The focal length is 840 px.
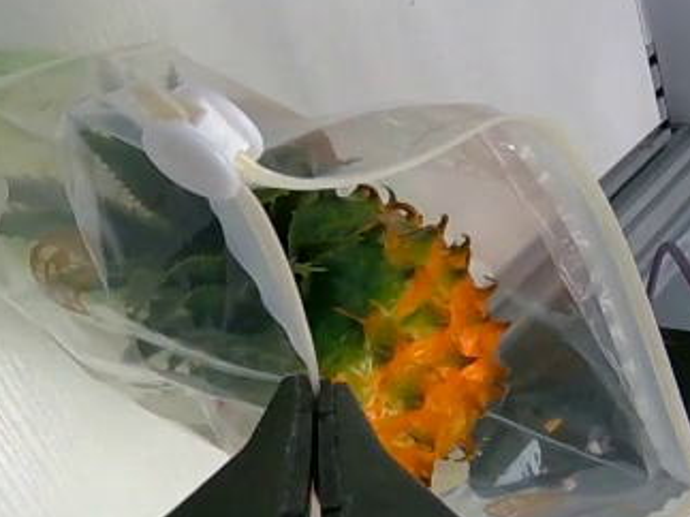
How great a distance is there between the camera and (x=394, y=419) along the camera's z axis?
6.78 inches

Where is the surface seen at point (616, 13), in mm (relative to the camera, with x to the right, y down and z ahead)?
(207, -186, 643)

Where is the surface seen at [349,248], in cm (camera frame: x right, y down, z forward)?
(0.1, -0.2, 17.7)

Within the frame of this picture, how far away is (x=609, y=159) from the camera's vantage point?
653 millimetres

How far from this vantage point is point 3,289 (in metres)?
0.332

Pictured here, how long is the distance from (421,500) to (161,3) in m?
0.344

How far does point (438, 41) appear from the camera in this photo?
513 mm

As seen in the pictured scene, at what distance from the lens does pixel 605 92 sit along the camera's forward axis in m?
0.640

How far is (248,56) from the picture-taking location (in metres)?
0.421

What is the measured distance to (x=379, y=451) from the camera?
0.105 m

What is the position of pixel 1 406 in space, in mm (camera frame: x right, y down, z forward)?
(-146, 63, 349)

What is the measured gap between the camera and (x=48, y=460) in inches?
14.36

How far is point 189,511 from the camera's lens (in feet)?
0.280
